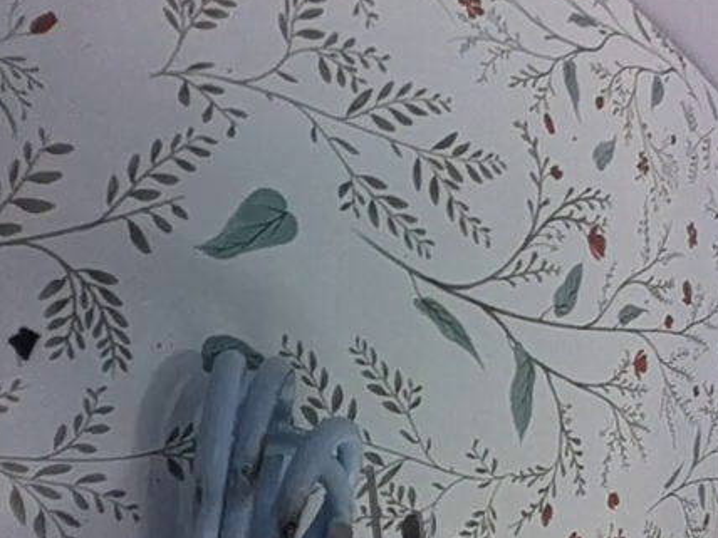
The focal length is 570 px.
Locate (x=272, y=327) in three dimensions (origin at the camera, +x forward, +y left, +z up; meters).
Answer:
(0.169, 0.026, -0.017)

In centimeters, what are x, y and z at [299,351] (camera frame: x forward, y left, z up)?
(17.4, 1.8, -2.5)

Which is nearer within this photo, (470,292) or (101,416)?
(101,416)

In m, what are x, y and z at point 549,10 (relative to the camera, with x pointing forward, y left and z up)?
(0.262, -0.096, 0.133)

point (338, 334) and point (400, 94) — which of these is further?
point (400, 94)

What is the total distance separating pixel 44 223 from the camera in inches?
5.36

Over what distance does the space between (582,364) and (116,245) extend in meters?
0.20

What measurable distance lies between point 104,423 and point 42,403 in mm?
18

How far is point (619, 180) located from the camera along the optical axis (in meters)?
0.28

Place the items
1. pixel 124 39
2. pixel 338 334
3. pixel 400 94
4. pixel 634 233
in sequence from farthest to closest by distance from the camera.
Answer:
pixel 634 233
pixel 400 94
pixel 338 334
pixel 124 39

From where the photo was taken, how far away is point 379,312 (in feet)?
0.63

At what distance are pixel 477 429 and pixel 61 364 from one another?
14.9cm

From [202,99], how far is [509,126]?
0.434 ft

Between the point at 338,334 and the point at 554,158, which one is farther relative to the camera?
the point at 554,158

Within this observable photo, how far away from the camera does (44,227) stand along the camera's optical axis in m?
0.14

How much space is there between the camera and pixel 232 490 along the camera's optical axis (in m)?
0.14

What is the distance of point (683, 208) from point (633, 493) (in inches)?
7.06

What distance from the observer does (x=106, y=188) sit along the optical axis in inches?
5.75

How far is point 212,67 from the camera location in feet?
0.54

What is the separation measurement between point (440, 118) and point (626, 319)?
0.486 feet

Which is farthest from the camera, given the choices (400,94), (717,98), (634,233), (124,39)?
(717,98)

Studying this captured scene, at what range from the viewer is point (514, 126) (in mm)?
236

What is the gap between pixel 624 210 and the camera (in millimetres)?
280
